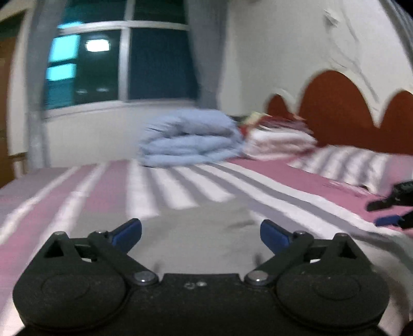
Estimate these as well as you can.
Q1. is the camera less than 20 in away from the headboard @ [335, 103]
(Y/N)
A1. N.

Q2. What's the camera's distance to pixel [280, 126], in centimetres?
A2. 107.8 cm.

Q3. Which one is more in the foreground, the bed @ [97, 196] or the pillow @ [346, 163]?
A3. The bed.

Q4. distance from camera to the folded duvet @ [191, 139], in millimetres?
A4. 976 mm.

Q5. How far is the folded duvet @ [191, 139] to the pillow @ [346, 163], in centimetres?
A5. 75.9 cm.

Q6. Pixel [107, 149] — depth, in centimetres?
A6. 159.2 cm.

